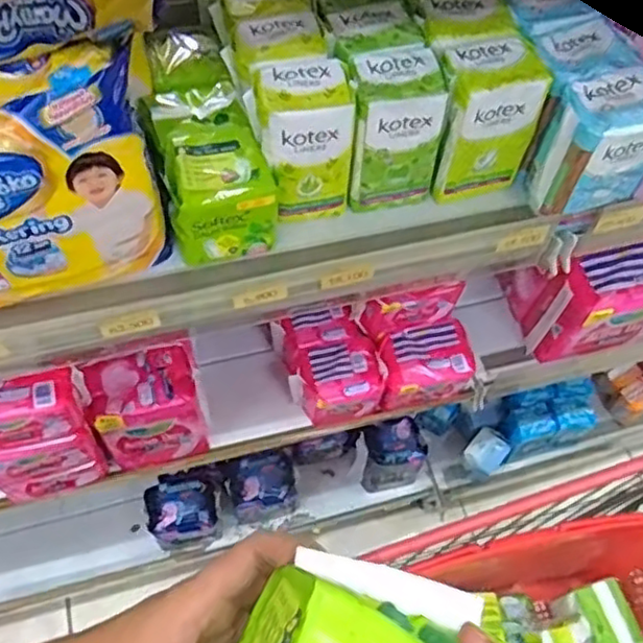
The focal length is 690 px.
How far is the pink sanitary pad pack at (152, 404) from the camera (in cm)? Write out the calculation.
Edge pixels: (134, 350), (158, 464)
True span ≈ 14.8 cm
Span in pixels = √((158 - 134)² + (464 - 350)²) = 116 px
Distance from the camera = focal length × true span / span in pixels = 690 × 14.8 / 116 = 88.0 cm
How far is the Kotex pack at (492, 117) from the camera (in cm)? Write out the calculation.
Edge pixels: (500, 35), (487, 192)
True span ≈ 15.5 cm
Span in pixels = √((500 - 487)² + (192 - 35)²) = 158 px
Distance from the camera = focal length × true span / span in pixels = 690 × 15.5 / 158 = 67.7 cm
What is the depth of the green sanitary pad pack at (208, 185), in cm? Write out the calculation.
Edge pixels: (191, 89), (240, 257)
True span ≈ 16.8 cm
Span in pixels = √((240 - 191)² + (257 - 89)²) = 175 px
Distance from the camera = focal length × true span / span in pixels = 690 × 16.8 / 175 = 66.2 cm
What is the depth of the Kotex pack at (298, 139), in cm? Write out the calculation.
Edge pixels: (299, 59), (319, 216)
True span ≈ 15.0 cm
Span in pixels = √((319 - 299)² + (216 - 59)²) = 158 px
Distance from the camera = focal length × true span / span in pixels = 690 × 15.0 / 158 = 65.5 cm
